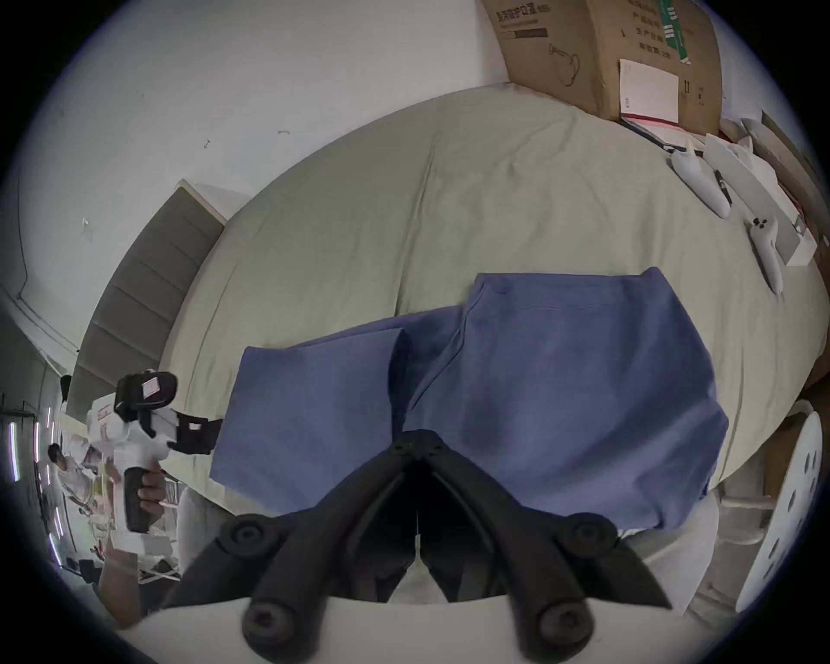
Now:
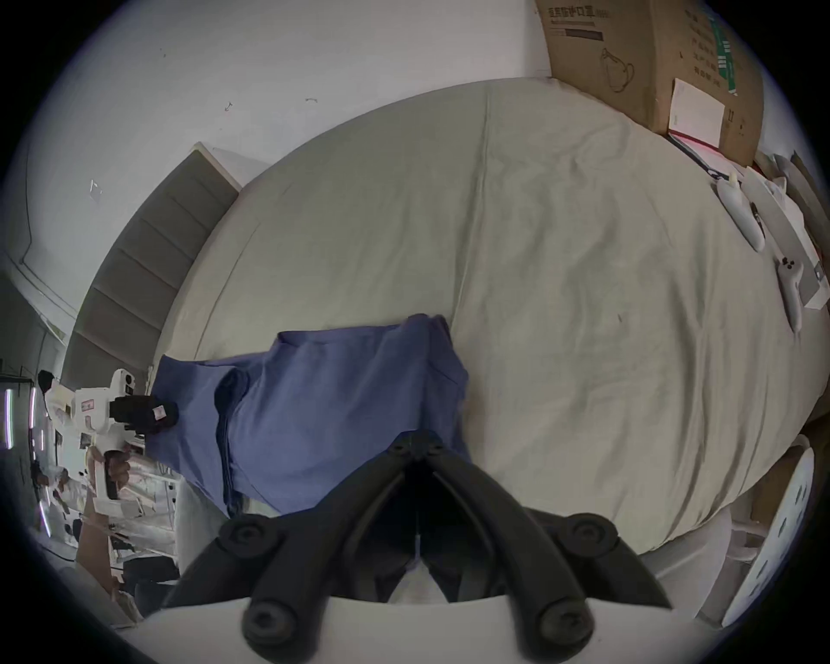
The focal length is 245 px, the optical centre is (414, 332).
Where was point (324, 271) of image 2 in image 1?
[291, 297]
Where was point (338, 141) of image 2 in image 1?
[309, 171]
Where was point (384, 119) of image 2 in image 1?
[350, 146]
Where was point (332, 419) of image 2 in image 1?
[294, 419]
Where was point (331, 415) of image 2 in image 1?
[294, 416]
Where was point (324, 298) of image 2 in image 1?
[291, 319]
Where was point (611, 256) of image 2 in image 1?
[538, 250]
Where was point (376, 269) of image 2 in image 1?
[331, 290]
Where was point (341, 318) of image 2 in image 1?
[304, 336]
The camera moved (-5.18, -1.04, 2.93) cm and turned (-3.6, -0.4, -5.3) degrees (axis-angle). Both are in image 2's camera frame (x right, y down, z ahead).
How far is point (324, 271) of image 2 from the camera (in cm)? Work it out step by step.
Match in image 1: (291, 297)
Lens distortion: too large to triangulate
Depth by eye ≈ 27.8 cm
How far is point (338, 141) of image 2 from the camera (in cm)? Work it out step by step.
Match in image 1: (309, 171)
Lens distortion: too large to triangulate
Depth by eye ≈ 56.3 cm
